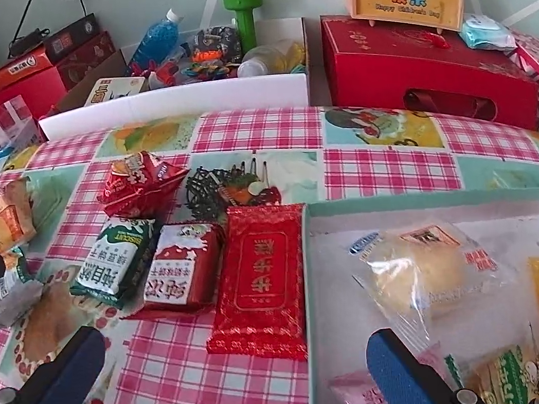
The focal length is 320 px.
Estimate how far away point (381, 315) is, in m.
0.175
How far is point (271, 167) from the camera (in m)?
0.269
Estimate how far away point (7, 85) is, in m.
0.496
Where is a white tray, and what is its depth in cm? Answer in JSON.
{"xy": [433, 203], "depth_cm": 19.4}
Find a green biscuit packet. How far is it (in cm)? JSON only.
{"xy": [114, 265], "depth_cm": 21.1}
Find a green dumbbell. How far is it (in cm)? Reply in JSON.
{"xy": [244, 13], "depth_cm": 47.4}
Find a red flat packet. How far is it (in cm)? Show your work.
Location: (261, 280)
Endpoints: (219, 282), (304, 282)
Apparent span = 304 - 219 = 85 px
Actual span: about 5.4 cm
Depth = focal length * actual span / apparent span = 320 * 5.4 / 85 = 20.3 cm
